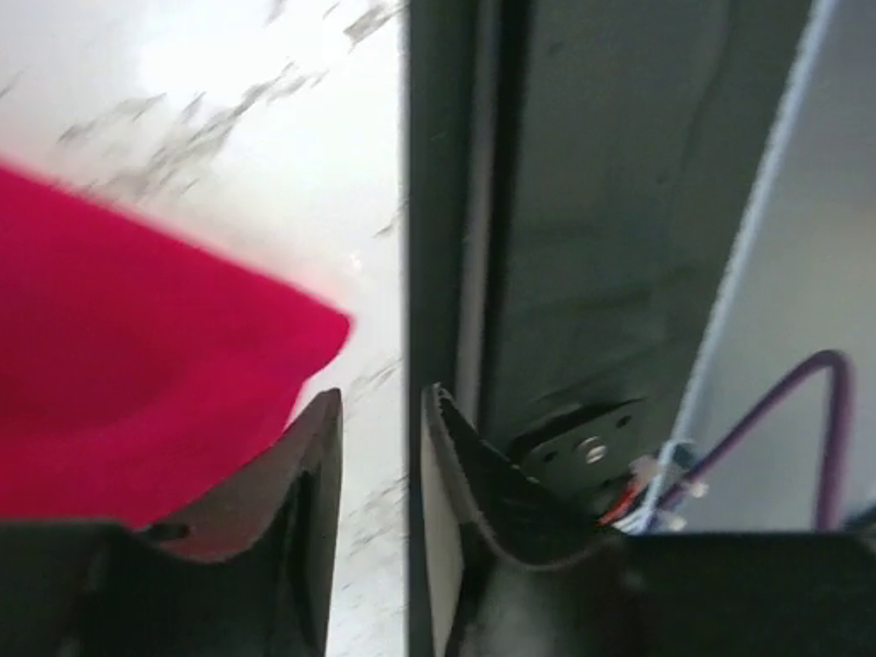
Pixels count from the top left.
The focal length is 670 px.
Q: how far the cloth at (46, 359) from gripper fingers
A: From the fingertips, the distance to the cloth at (46, 359) comes to 73 millimetres.
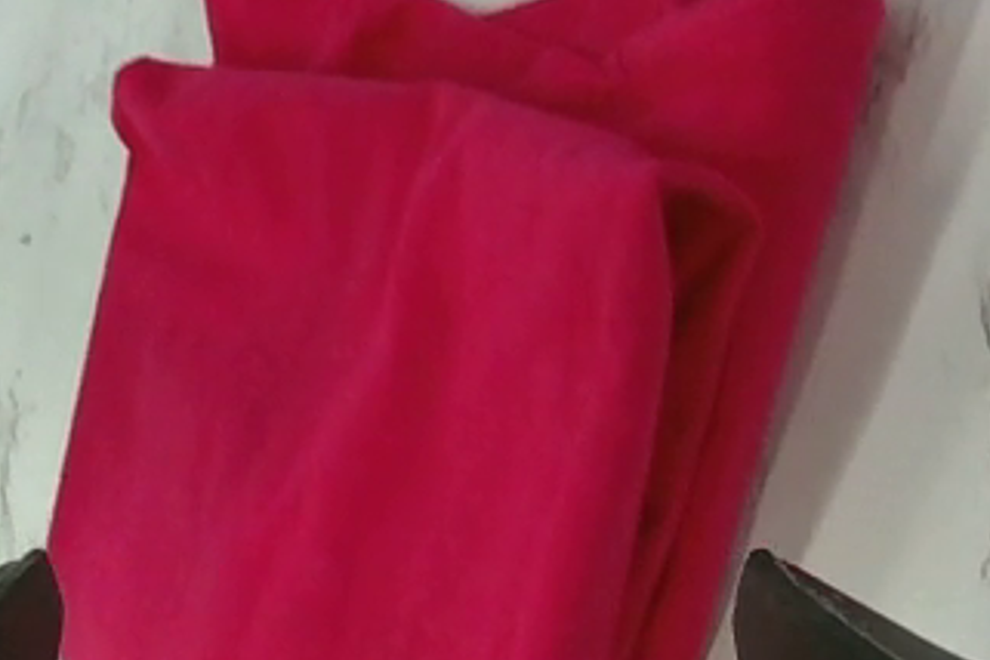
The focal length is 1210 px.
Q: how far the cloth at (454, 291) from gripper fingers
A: From the fingertips, the distance to the cloth at (454, 291) comes to 112 millimetres.
